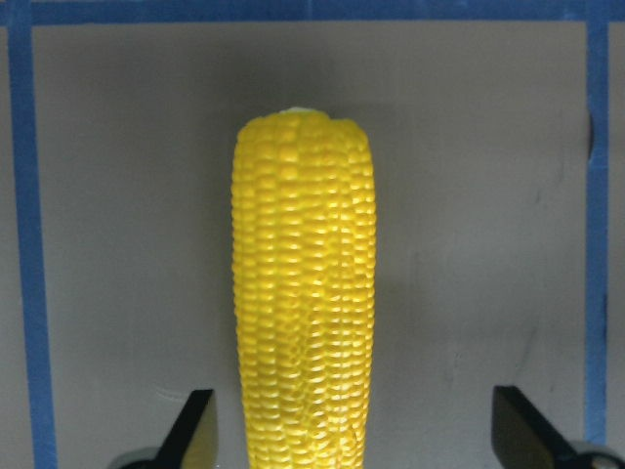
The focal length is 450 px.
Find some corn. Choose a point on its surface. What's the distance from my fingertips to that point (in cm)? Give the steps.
Where the fingertips would meet: at (350, 398), depth ≈ 16.0 cm
Corn: at (303, 175), depth ≈ 14.3 cm
Ahead = object depth - fingertip depth = 14.3 - 16.0 = -1.7 cm
Right of the fingertips ≈ -1.6 cm
Down from the fingertips ≈ -7.7 cm
Straight-line distance = sqrt(ahead^2 + right^2 + down^2) = sqrt((-1.7)^2 + (-1.6)^2 + (-7.7)^2) = 8.0 cm
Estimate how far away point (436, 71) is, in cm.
18.7
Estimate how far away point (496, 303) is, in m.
0.19
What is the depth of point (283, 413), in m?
0.15
